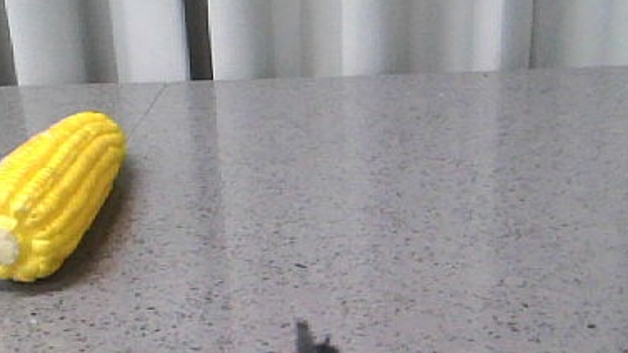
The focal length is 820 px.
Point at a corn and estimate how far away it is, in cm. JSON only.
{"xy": [45, 193], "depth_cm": 36.0}
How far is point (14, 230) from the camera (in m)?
0.35
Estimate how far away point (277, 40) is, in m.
0.72
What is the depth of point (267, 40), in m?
0.71
